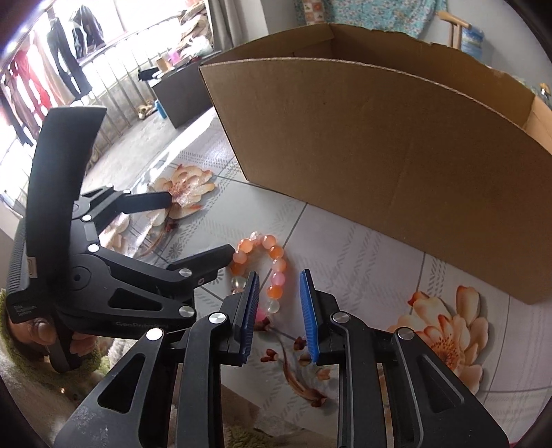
Guess how far point (323, 239) is from the lens.
1. 24.4 cm
2. 14.7 cm
Answer:
2
I wonder if point (323, 384) is further away from the camera than point (400, 223).
1. Yes
2. No
Answer:
2
What's the z-distance of point (336, 403) from the camera?
1. 4.4 cm
2. 8.9 cm
3. 2.2 cm
4. 1.1 cm
Answer:
2
what's the real distance point (323, 239) to point (301, 215)
[centimetres]
Answer:
2.6 cm
Find the depth of point (301, 215).
1. 61.2 cm
2. 16.0 cm
3. 31.3 cm
4. 8.2 cm
Answer:
2
the depth at point (148, 313)?
1. 13.2 cm
2. 4.3 cm
3. 7.5 cm
Answer:
3
Please estimate how far point (148, 313) lies from point (336, 403).
1. 11.3 cm
2. 21.6 cm
Answer:
1
From the camera, how far is point (103, 285)?
1. 10.1 cm
2. 7.1 cm
Answer:
2
